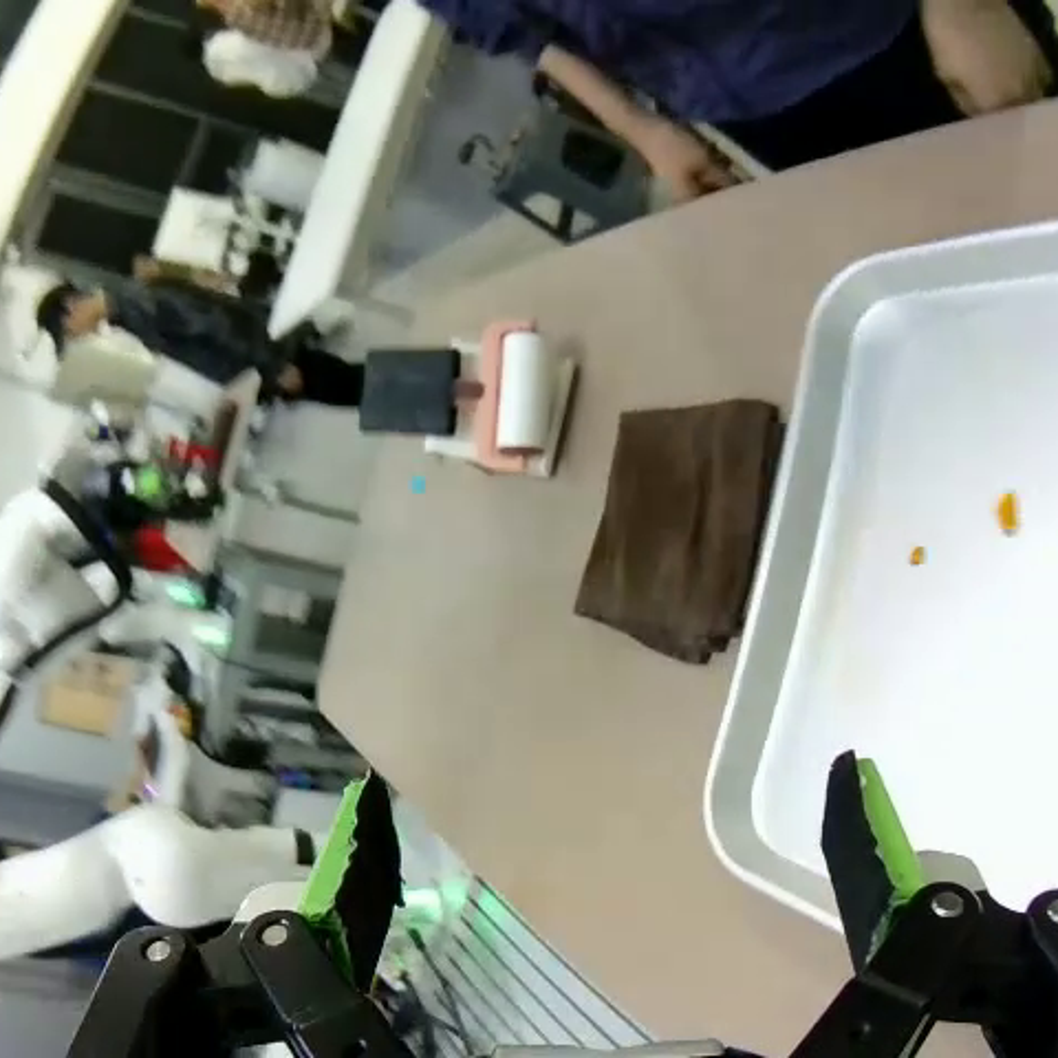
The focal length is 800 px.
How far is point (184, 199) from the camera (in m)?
4.639
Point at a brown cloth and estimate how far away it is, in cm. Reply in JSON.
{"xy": [668, 574], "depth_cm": 51.8}
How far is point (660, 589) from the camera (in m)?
0.520
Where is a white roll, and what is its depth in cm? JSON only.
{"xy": [527, 364], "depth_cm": 65.5}
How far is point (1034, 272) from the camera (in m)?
0.315
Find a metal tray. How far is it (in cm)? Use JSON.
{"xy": [981, 369], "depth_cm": 34.3}
